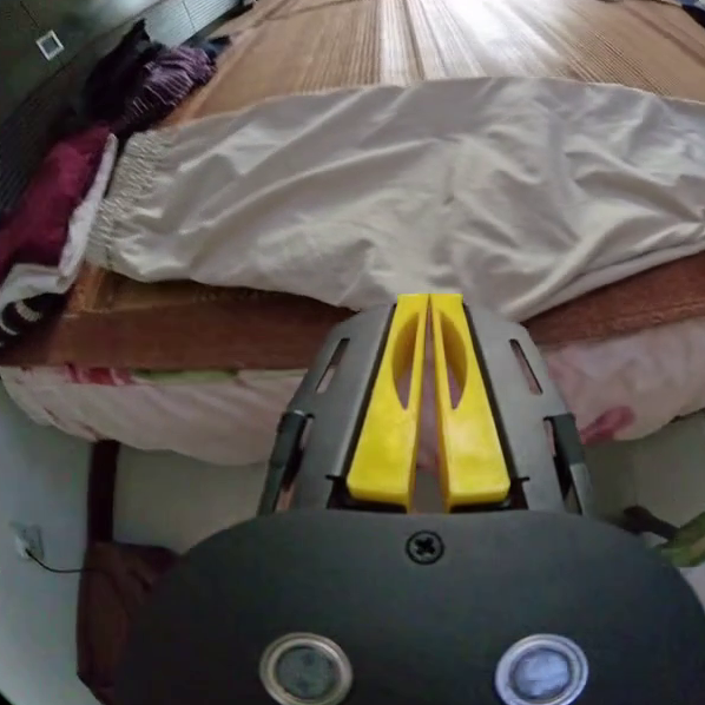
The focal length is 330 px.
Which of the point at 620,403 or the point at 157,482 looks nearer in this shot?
the point at 620,403

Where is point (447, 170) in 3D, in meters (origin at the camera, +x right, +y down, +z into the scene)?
(0.124, -0.249, 0.396)

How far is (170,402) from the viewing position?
0.47 meters

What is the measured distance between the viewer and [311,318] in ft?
1.30

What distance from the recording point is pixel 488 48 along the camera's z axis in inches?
22.18

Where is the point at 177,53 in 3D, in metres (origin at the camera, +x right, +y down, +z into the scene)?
(-0.691, -0.978, 0.786)

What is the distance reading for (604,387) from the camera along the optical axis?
322mm

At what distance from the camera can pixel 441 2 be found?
75.0 cm

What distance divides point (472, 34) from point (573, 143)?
0.62 meters

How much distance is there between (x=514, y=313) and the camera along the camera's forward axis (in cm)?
31.4

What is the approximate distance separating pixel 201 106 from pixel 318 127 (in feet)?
1.88

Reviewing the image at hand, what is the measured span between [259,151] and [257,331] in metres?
0.30

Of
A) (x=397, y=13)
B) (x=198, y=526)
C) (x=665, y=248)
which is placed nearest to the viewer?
(x=665, y=248)

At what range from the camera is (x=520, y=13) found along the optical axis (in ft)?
2.06

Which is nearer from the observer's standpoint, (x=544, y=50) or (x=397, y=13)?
(x=544, y=50)

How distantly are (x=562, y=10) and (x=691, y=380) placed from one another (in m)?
1.37

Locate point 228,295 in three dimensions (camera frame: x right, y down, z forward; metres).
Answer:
(-0.172, -0.073, 0.441)

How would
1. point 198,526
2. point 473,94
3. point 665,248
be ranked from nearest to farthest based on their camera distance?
point 665,248 < point 473,94 < point 198,526

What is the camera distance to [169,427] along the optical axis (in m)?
0.51

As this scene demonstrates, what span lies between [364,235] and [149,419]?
1.501 ft

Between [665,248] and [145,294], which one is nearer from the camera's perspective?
[665,248]

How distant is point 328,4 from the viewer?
3.181ft

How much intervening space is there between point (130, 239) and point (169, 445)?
0.35m
